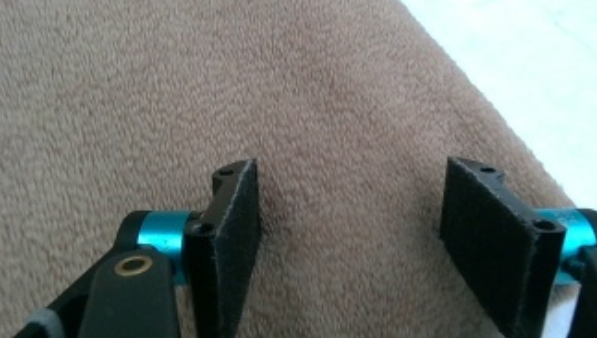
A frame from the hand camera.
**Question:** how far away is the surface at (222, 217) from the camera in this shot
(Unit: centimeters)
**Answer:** 7.6 centimeters

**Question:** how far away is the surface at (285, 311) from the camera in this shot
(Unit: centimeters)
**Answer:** 9.1 centimeters

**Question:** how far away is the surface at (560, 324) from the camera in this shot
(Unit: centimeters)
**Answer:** 8.4 centimeters

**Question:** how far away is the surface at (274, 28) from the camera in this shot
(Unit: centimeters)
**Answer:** 15.0 centimeters

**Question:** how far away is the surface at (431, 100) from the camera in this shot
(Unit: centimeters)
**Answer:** 12.1 centimeters

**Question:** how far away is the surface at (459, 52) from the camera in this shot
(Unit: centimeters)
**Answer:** 14.1 centimeters

